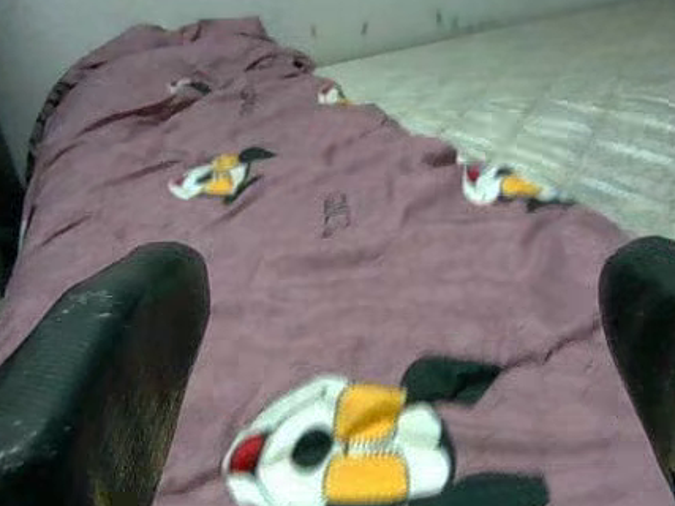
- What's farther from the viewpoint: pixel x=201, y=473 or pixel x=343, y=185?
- Pixel x=343, y=185
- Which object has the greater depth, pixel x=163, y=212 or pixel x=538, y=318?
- Pixel x=163, y=212
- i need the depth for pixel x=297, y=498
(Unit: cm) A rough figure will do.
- 28 centimeters
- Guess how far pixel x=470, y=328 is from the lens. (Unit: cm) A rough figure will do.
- 36 centimeters
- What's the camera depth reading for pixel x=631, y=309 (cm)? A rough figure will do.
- 9 centimeters
